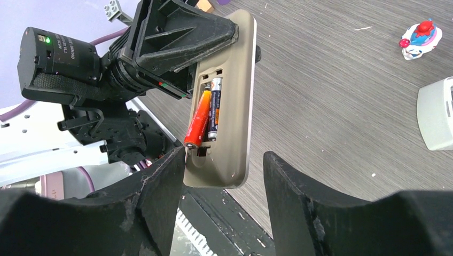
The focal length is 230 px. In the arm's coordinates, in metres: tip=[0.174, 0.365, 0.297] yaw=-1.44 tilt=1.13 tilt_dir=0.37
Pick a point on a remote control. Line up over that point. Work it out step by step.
Remote control: pixel (237, 122)
Spot straight below the gripper: (223, 154)
Offset right in the picture ≈ 0.013 m
Offset up in the picture ≈ 0.020 m
Picture right, in the arm's axes = (cos(yaw), sin(yaw)) = (cos(-1.44), sin(-1.44)) = (0.130, -0.991)
Picture up, in the arm's axes = (-sin(yaw), cos(yaw)) = (0.991, 0.130)
Move = offset right × picture right + offset up × picture up = 0.013 × (0.130, -0.991) + 0.020 × (0.991, 0.130) = (0.022, -0.010) m
Goal = tip + move = (0.174, 0.365) + (0.022, -0.010) = (0.196, 0.355) m
Length of the move = √(0.022² + (-0.010)²) = 0.024 m
Lined up before the move (within 0.02 m)? 0.024 ≥ 0.02, so no
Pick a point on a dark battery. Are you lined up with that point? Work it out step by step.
Dark battery: pixel (215, 109)
Spot straight below the gripper: (223, 154)
Offset right in the picture ≈ -0.005 m
Offset up in the picture ≈ 0.031 m
Picture right, in the arm's axes = (cos(yaw), sin(yaw)) = (cos(-1.44), sin(-1.44)) = (0.130, -0.991)
Picture up, in the arm's axes = (-sin(yaw), cos(yaw)) = (0.991, 0.130)
Move = offset right × picture right + offset up × picture up = -0.005 × (0.130, -0.991) + 0.031 × (0.991, 0.130) = (0.030, 0.009) m
Goal = tip + move = (0.174, 0.365) + (0.030, 0.009) = (0.204, 0.374) m
Length of the move = √(0.030² + 0.009²) = 0.031 m
Lined up (within 0.02 m)? 0.031 ≥ 0.02, so no
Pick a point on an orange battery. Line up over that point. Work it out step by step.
Orange battery: pixel (198, 120)
Spot straight below the gripper: (223, 154)
Offset right in the picture ≈ -0.015 m
Offset up in the picture ≈ 0.023 m
Picture right, in the arm's axes = (cos(yaw), sin(yaw)) = (cos(-1.44), sin(-1.44)) = (0.130, -0.991)
Picture up, in the arm's axes = (-sin(yaw), cos(yaw)) = (0.991, 0.130)
Move = offset right × picture right + offset up × picture up = -0.015 × (0.130, -0.991) + 0.023 × (0.991, 0.130) = (0.021, 0.018) m
Goal = tip + move = (0.174, 0.365) + (0.021, 0.018) = (0.195, 0.383) m
Length of the move = √(0.021² + 0.018²) = 0.028 m
Lined up before the move (within 0.02 m)? 0.028 ≥ 0.02, so no
